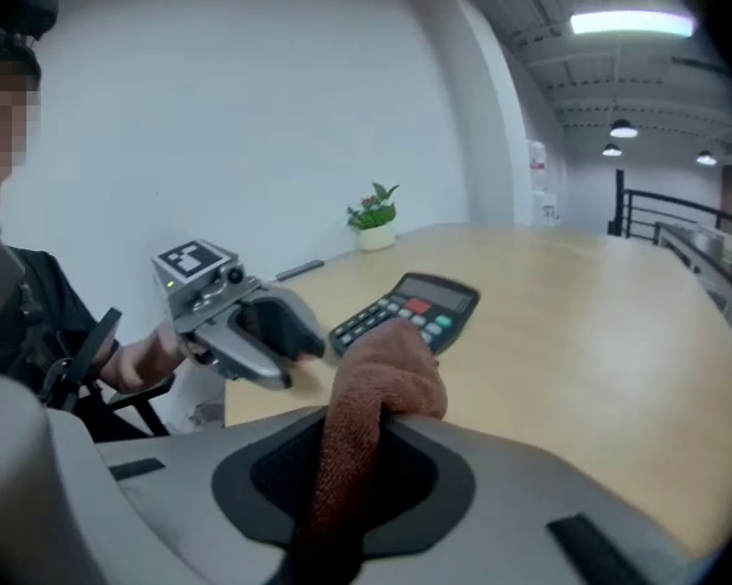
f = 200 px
0.9 m: is the surface at (480, 202) farther than that from the camera? True or false?
Answer: true
How far from the camera would you say the surface at (358, 412) is? Give it in metres.
Answer: The surface at (358, 412) sits about 0.074 m away.
What's the depth to the surface at (518, 256)? Give it in metres.
Answer: The depth is 0.387 m.
What's the depth of the surface at (493, 400) in this frame? Give it in metres.
Answer: 0.132 m or so.
depth from camera for the surface at (301, 403)
Give it in metres.
Answer: Looks like 0.165 m.
What distance separates the surface at (362, 201) from the camera? Give it in metres.
Answer: About 0.647 m from the camera.
How far is the surface at (362, 201) to the surface at (358, 412)? Give it in metres.
Answer: Just about 0.678 m.
Camera distance of the surface at (530, 235)? Give it in metres.
Answer: About 0.515 m.
